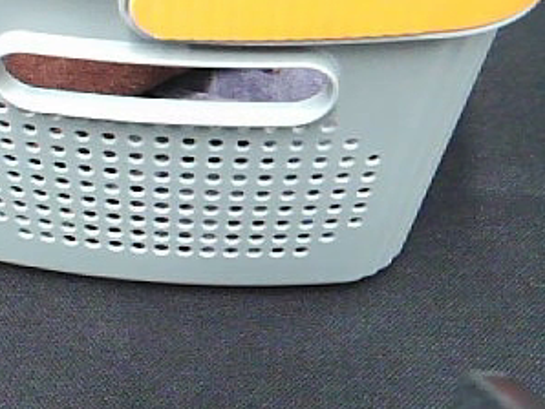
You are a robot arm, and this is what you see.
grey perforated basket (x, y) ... (165, 198)
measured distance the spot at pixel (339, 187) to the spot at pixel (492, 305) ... 0.114 meters
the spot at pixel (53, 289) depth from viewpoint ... 0.415 meters
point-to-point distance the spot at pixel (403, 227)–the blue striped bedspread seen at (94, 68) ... No blue striped bedspread in view
